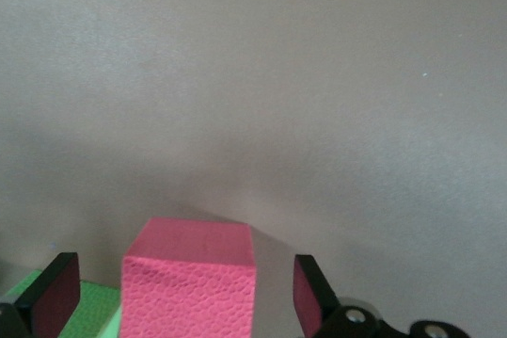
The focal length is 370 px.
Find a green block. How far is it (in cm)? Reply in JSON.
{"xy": [89, 334], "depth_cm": 18.5}
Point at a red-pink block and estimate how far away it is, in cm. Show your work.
Position in the image: (188, 269)
Edges: (122, 287), (254, 293)
Apparent size = √((254 − 122)² + (293 − 287)²) = 132 px
Real size ≈ 5.9 cm
Distance from the camera = focal length × real size ÷ apparent size = 370 × 5.9 ÷ 132 = 16.5 cm
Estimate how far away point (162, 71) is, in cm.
21.4
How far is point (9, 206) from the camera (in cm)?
22.6
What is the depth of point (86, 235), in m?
0.225
